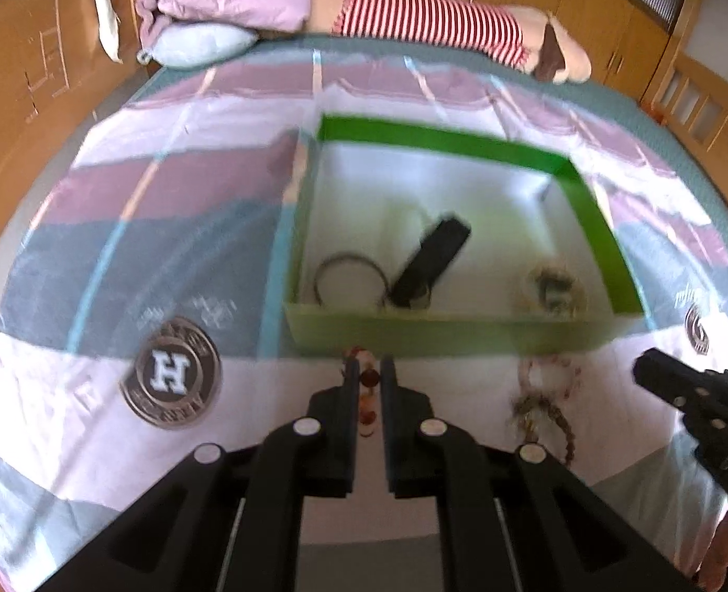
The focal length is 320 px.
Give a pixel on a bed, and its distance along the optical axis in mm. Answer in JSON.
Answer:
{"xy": [105, 243], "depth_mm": 254}

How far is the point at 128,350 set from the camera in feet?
0.673

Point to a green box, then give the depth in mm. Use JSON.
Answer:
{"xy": [441, 329], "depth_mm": 186}

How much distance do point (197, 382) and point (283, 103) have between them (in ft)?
1.306

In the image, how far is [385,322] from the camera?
177 millimetres

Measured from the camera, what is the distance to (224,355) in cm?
21.9

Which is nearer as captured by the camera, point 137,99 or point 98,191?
point 98,191

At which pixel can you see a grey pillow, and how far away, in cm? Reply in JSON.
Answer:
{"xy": [200, 44], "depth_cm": 43.6}

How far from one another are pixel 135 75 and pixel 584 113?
1.046 metres

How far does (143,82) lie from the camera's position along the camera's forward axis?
46.5cm

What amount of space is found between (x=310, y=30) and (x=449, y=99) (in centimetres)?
44.9

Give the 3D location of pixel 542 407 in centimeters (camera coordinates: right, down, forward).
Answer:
(14.3, 9.1, 22.0)

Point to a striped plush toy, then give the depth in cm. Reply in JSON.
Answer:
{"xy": [435, 18], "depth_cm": 60.0}

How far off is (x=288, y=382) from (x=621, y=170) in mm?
679

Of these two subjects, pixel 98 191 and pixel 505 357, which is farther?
pixel 98 191

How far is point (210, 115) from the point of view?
376 mm

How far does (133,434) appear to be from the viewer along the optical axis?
0.570 feet

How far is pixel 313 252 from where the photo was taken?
26.4 centimetres

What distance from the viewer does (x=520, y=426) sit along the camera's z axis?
8.34 inches

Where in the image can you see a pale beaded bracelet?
(527, 376)

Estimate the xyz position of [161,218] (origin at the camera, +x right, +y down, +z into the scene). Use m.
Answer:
(-0.207, -0.077, 0.276)

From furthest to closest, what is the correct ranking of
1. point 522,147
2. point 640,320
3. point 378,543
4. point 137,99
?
point 137,99 > point 522,147 > point 640,320 > point 378,543

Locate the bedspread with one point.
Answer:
[79, 421]
